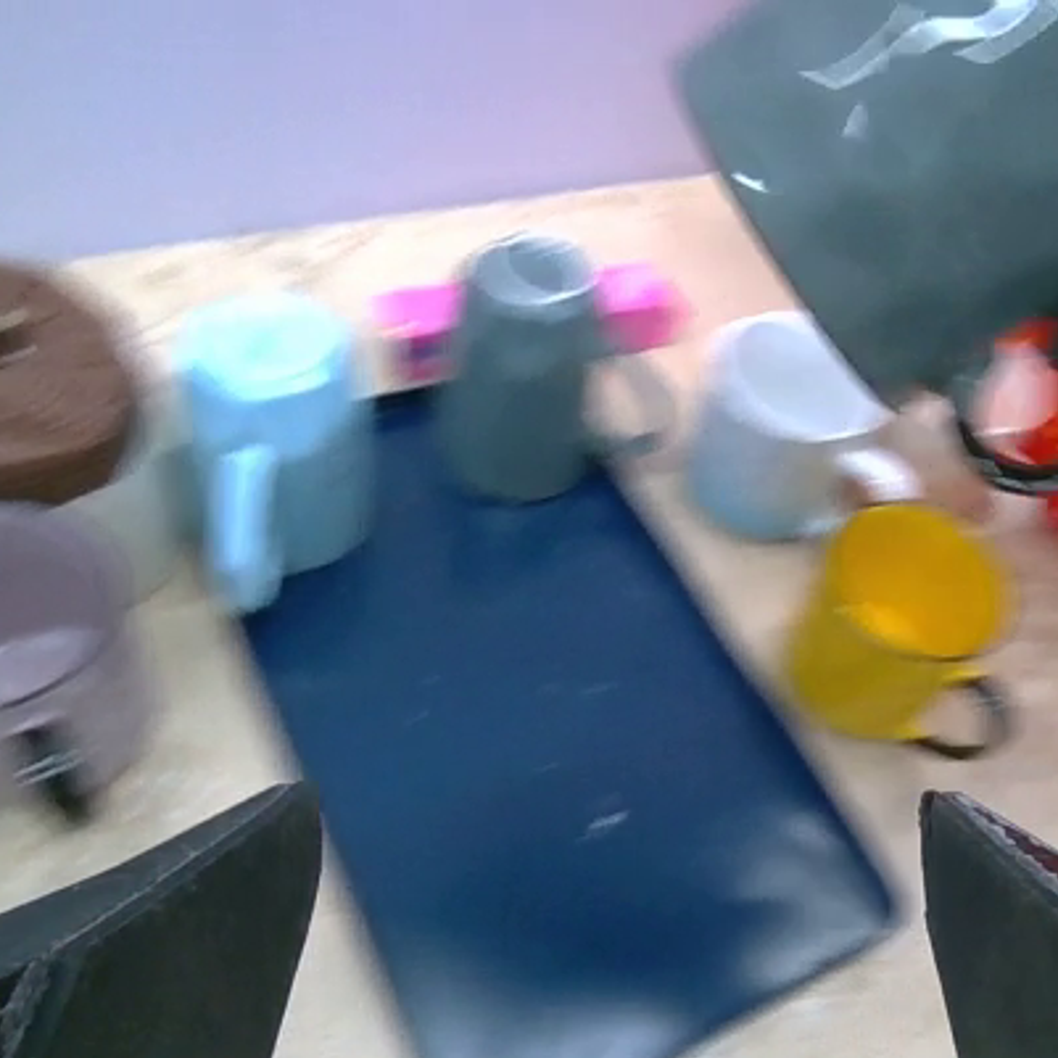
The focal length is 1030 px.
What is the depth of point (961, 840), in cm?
12.9
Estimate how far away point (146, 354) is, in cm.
53.8
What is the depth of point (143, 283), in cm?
56.6
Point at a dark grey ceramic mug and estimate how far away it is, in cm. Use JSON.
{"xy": [940, 164], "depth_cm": 17.9}
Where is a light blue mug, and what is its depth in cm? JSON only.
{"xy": [267, 362], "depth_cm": 40.9}
